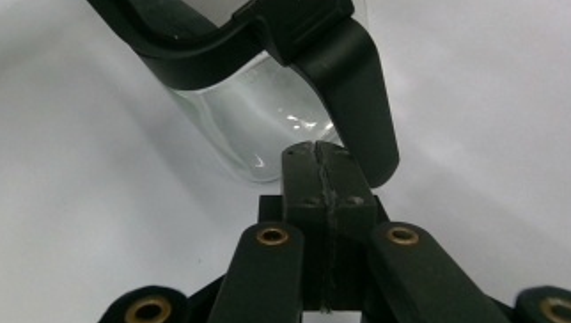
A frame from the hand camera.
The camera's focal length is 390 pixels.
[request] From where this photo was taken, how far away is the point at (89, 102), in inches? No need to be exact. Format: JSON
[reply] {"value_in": 9}
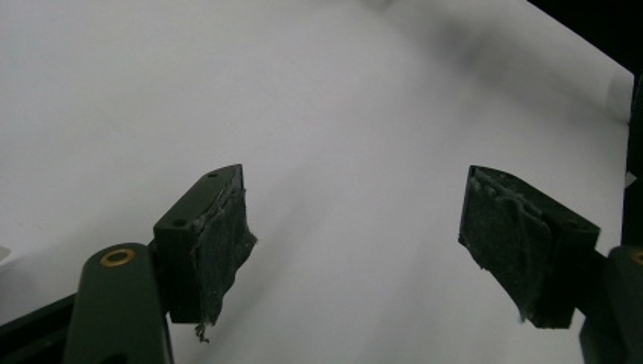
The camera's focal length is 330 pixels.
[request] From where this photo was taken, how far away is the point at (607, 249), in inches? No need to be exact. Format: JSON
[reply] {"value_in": 9}
